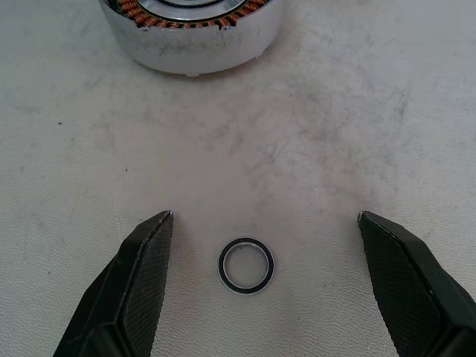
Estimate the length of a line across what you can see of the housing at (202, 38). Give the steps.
True span ~ 7.1 cm
Edge pixels: (116, 38), (274, 38)
Apparent span = 274 - 116 = 158 px
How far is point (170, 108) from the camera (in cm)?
13.5
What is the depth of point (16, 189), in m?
0.118
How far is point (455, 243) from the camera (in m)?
0.108
